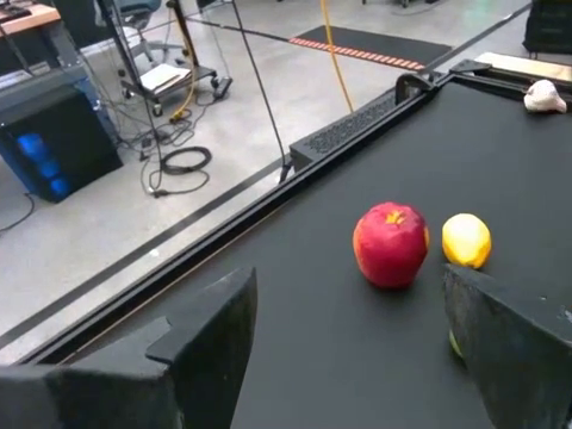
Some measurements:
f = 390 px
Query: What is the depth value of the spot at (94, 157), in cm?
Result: about 234 cm
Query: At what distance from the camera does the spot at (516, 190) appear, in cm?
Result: about 49 cm
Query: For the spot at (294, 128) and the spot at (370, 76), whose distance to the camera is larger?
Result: the spot at (370, 76)
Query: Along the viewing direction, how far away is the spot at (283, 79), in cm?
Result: about 307 cm
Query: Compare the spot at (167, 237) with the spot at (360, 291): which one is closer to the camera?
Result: the spot at (360, 291)
